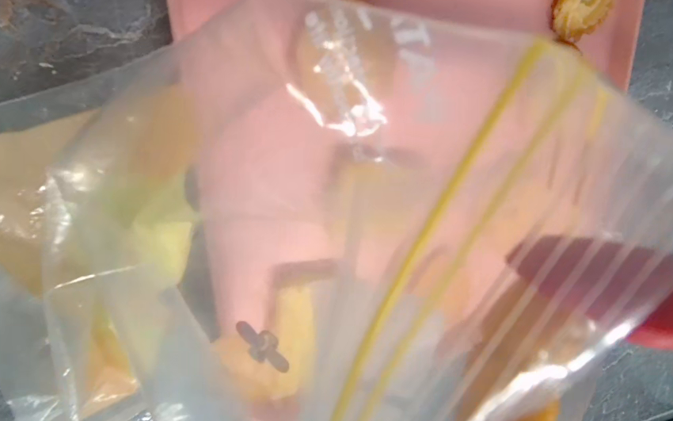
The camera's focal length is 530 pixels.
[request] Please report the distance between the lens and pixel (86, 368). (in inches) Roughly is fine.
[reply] 7
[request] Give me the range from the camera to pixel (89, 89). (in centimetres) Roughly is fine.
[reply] 16
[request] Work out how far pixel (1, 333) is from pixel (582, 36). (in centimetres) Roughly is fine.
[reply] 27
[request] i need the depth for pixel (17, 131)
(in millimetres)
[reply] 157
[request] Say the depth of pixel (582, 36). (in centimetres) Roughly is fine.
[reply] 25
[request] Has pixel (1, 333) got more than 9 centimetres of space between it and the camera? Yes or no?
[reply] Yes
